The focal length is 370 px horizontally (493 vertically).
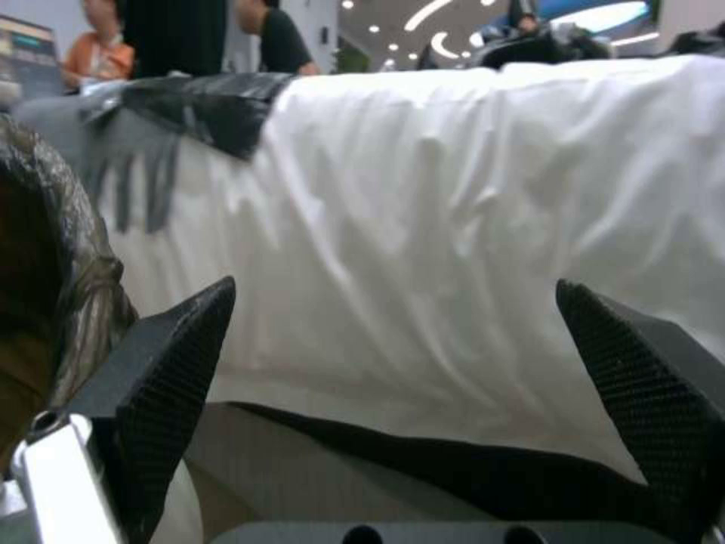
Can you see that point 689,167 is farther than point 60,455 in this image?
Yes

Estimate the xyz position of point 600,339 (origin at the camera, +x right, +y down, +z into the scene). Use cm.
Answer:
(6.4, 1.4, 10.0)

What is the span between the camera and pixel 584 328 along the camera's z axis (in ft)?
0.35

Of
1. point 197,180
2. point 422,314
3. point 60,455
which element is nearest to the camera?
point 60,455

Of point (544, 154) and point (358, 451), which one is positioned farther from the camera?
point (358, 451)

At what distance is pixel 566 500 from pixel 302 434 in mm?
350

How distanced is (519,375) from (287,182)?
0.24 m

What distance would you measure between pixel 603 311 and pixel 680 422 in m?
0.03

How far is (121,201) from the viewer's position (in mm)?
469

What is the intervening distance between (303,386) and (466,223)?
0.678 ft

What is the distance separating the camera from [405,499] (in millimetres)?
442

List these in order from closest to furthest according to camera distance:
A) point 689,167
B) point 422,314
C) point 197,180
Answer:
1. point 689,167
2. point 422,314
3. point 197,180

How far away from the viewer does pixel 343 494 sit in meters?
0.51

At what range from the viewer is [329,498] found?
1.730 feet

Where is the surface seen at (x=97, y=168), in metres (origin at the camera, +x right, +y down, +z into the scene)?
(-0.363, -0.106, 0.488)

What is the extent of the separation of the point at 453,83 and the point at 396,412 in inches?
8.90

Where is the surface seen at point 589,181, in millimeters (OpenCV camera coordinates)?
(159, -49, 263)

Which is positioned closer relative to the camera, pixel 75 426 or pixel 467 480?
pixel 75 426

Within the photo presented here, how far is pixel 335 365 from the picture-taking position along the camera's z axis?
1.168ft

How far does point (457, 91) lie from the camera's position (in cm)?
31.3

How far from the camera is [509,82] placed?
29.9cm

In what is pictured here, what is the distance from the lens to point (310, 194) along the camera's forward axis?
350 mm

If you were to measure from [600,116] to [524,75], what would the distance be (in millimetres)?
63
